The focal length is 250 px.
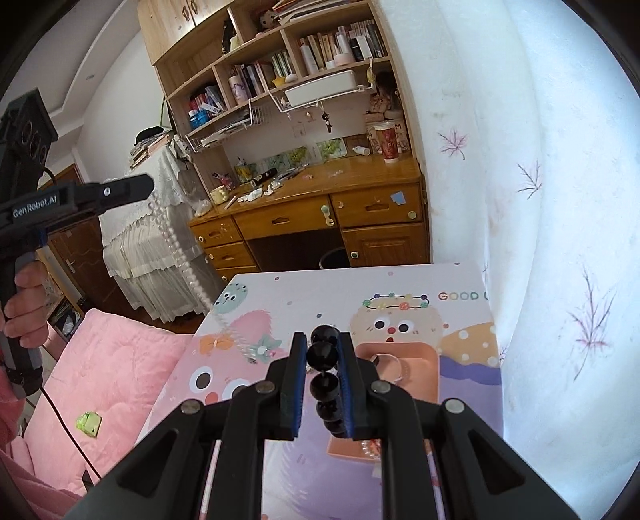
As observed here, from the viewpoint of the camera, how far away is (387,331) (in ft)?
1.37

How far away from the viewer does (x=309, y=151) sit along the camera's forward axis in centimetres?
129.4

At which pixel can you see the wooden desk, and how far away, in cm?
(320, 200), 90.9 cm

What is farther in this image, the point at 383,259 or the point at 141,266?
the point at 141,266

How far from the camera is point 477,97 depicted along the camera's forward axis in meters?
0.20

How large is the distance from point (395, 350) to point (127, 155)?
84.73 inches

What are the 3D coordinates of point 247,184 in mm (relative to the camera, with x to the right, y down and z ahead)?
(-456, -565, 1392)

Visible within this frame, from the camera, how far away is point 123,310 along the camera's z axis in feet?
7.02

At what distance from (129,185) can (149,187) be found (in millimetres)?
18

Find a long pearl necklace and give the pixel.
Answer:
(176, 244)

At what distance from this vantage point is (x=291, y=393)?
0.07 metres

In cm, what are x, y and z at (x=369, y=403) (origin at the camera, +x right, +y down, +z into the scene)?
(1.6, 4.2, 7.3)

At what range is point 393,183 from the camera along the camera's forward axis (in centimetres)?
77.9

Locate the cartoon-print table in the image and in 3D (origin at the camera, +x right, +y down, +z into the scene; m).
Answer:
(320, 292), at (-0.002, 0.037, 0.549)

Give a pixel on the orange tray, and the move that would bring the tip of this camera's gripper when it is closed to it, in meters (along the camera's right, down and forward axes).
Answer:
(424, 376), offset (0.155, 0.115, 0.196)

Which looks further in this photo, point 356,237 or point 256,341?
point 356,237

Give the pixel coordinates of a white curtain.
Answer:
[540, 240]

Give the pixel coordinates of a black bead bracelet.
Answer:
(322, 354)

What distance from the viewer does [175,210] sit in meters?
1.22

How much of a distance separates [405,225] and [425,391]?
0.69m

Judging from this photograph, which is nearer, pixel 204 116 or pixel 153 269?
pixel 204 116

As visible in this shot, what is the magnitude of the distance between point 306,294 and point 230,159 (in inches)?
51.37

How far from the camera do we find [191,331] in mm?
1559
